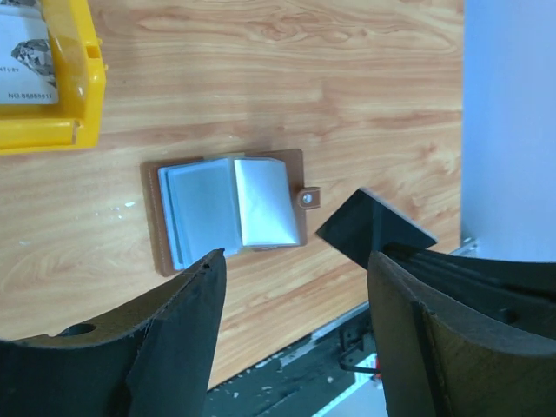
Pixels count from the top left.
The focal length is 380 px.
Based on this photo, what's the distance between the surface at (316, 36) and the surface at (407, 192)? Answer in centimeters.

Roughly 27.6 centimetres.

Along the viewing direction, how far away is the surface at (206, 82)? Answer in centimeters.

Roughly 35.5 centimetres.

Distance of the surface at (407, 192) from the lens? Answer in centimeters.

Roughly 57.7 centimetres.

